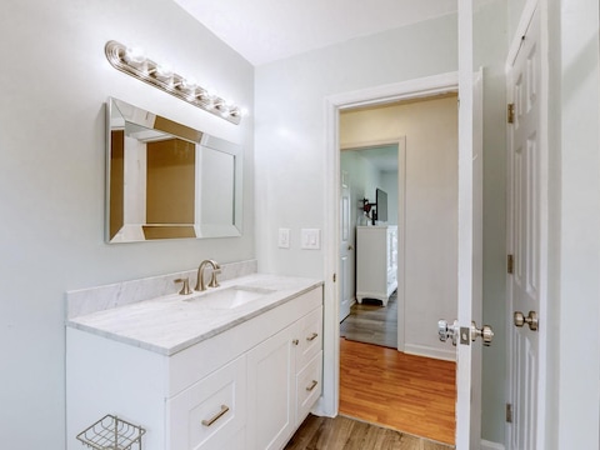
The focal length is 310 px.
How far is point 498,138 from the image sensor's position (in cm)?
156

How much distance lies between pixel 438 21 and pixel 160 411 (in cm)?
221

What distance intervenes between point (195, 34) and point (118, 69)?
60 centimetres

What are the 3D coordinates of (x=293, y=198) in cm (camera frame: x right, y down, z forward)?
(-5, -18, 208)

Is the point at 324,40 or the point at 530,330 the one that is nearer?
the point at 530,330

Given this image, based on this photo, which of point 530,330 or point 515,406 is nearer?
point 530,330

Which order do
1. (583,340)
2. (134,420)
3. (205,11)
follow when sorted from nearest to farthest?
(583,340), (134,420), (205,11)

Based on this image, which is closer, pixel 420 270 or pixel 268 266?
pixel 268 266

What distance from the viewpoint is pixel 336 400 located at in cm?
198

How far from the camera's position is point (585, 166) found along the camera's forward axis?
748 mm

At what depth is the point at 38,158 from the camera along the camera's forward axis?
1.08m

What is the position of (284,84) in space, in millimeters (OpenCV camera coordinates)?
(-108, -970, 2122)

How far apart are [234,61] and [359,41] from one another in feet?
2.67

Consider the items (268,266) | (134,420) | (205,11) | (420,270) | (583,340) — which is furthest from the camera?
(420,270)

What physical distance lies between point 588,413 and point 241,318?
3.44 ft

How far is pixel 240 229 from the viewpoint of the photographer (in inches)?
81.1

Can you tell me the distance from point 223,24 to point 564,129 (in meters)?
1.75

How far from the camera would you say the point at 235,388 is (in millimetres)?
1209

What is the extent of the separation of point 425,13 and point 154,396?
2164 mm

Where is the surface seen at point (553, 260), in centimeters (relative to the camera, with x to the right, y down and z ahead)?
(70, 10, 86)

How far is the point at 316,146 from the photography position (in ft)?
6.53

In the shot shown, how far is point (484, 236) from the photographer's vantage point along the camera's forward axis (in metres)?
1.60

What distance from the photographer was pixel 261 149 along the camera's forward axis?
86.3 inches
